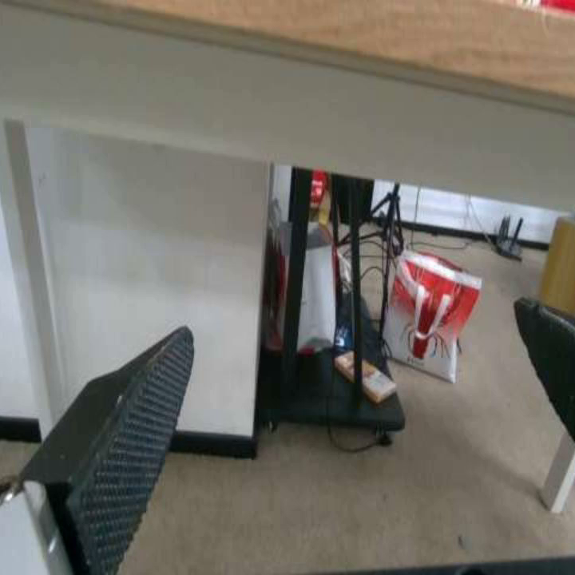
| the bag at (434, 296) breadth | 10.8 in |
